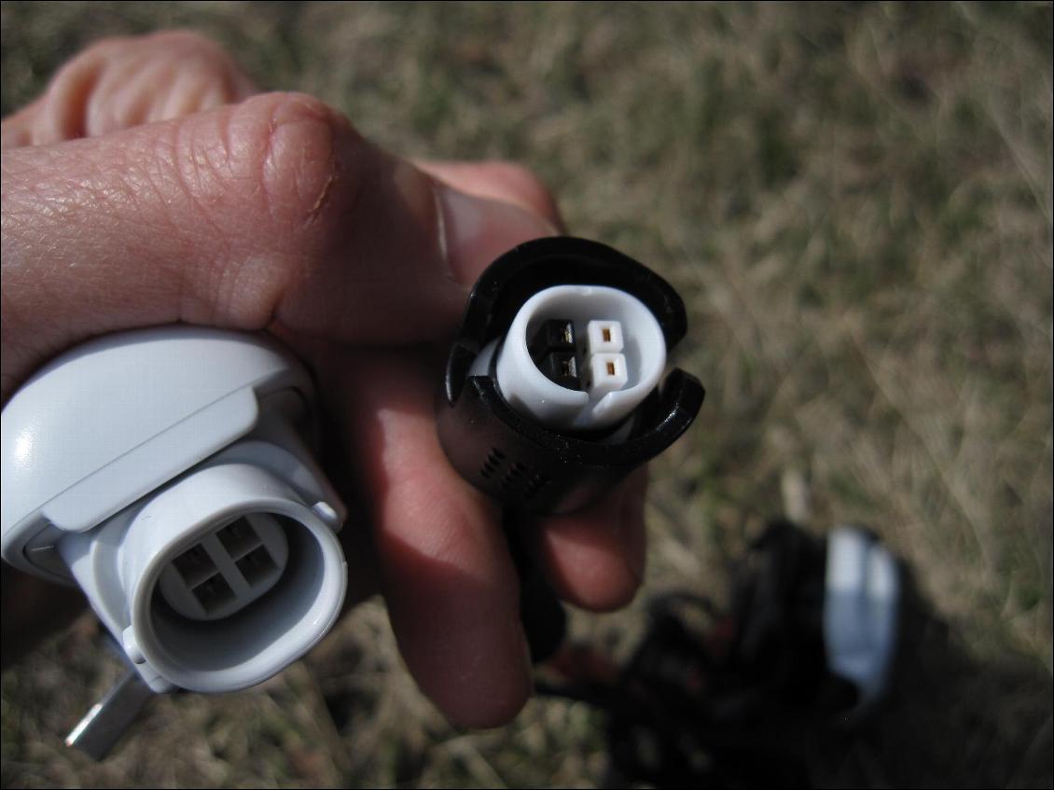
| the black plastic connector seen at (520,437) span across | 2.9 centimeters |
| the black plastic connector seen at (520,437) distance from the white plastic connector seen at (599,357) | 1.3 centimeters |
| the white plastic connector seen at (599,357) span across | 1.7 centimeters |
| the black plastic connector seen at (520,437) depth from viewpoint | 15.0 centimeters |
